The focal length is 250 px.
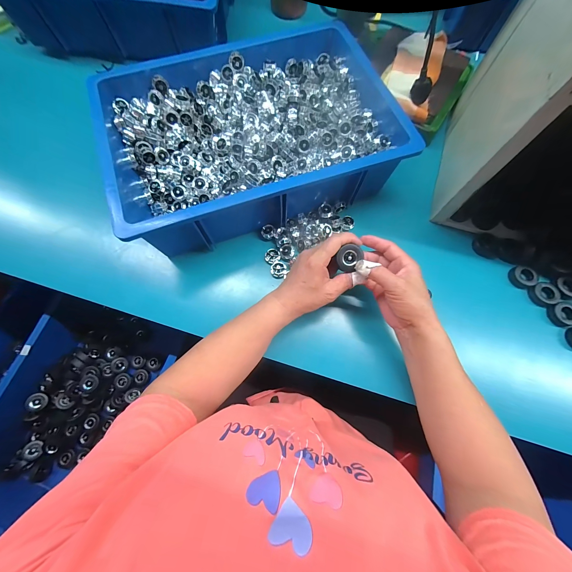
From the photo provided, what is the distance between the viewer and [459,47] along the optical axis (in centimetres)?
60.8

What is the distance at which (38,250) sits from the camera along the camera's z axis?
0.417 meters

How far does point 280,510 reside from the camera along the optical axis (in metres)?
0.181

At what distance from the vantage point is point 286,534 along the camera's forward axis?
0.166 m

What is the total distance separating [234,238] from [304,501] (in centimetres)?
36.5

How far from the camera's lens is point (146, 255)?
42.5 cm

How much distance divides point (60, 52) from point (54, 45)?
0.020m

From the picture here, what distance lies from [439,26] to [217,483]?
1061 millimetres

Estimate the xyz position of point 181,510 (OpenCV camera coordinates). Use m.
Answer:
(-0.073, 0.158, 0.174)

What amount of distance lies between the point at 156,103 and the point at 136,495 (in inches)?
21.27

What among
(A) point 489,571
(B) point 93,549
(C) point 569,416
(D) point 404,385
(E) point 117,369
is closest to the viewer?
(B) point 93,549

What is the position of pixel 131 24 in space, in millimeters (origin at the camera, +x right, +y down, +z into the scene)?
(-321, -544, 515)

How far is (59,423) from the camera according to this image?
574mm

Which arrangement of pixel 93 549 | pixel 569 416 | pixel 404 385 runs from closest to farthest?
pixel 93 549
pixel 404 385
pixel 569 416

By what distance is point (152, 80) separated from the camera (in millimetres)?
427

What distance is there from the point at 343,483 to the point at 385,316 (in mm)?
199

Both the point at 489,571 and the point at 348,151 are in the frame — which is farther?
the point at 348,151

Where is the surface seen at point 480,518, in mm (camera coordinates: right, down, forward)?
(187, 224, 238)

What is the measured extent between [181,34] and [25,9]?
0.316 metres

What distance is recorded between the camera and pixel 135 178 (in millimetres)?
424

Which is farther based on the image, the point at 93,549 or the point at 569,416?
the point at 569,416

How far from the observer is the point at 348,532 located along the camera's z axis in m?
0.178

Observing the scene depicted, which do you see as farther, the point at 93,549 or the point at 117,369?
the point at 117,369
